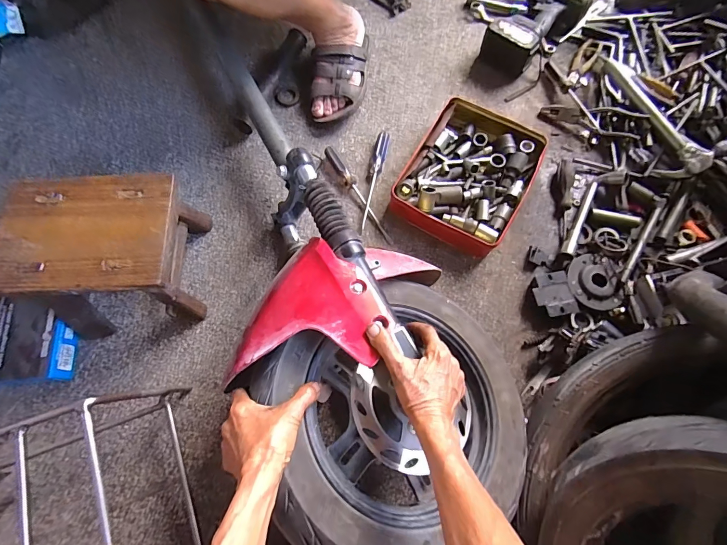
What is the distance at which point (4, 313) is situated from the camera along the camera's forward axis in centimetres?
59.9

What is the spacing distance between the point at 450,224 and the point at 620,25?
0.611 metres

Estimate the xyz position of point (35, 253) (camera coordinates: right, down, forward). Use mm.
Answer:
(-436, -26, 495)

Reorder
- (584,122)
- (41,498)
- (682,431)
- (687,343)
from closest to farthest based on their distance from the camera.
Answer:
(682,431), (687,343), (41,498), (584,122)

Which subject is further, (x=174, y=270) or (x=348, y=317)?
(x=174, y=270)

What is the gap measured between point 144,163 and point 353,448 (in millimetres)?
668

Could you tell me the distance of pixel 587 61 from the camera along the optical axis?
80.0 cm

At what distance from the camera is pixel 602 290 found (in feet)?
2.071

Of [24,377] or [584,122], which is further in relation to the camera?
[584,122]

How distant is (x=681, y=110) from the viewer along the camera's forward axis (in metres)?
0.734

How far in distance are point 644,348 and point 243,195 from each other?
69.6cm

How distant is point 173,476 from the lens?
0.577 meters

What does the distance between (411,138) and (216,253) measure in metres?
0.450

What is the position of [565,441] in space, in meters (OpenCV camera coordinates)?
(0.278, 0.233, 0.513)

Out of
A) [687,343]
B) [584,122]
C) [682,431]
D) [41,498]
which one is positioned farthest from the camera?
[584,122]

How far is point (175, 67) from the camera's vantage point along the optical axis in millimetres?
809

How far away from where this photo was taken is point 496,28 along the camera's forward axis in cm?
75.8

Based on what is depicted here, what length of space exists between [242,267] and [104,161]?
0.363 metres

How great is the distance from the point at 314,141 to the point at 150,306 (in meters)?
0.443

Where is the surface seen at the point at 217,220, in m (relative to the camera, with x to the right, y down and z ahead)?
(-0.278, -0.099, 0.710)

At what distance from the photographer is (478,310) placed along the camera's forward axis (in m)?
0.659

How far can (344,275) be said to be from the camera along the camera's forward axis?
46.5 cm

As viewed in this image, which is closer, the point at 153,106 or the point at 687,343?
the point at 687,343
